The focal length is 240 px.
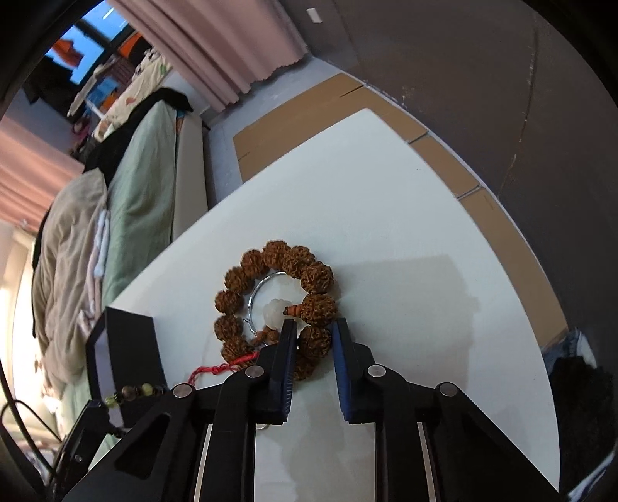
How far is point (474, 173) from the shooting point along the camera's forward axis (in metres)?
0.526

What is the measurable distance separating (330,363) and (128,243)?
48.9 centimetres

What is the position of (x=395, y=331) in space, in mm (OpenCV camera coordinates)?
(43, 34, 116)

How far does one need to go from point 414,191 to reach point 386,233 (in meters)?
0.033

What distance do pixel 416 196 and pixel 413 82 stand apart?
68.2cm

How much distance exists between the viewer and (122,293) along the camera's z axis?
261mm

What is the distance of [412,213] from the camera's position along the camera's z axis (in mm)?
128

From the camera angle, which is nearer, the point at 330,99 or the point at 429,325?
the point at 429,325

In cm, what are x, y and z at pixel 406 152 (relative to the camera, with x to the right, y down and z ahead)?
(6.4, -7.7, 14.0)

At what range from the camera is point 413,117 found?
0.666m

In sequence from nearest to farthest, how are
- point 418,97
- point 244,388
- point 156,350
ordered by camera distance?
point 244,388
point 156,350
point 418,97

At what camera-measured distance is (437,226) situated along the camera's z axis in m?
0.119

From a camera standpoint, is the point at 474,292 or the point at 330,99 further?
the point at 330,99

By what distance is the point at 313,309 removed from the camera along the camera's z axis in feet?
0.394

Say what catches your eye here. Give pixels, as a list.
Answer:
- brown rudraksha bracelet [278,309]

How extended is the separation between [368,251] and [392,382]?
0.079 m

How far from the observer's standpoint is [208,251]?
195 mm

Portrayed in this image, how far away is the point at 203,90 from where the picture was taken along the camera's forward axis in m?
0.995
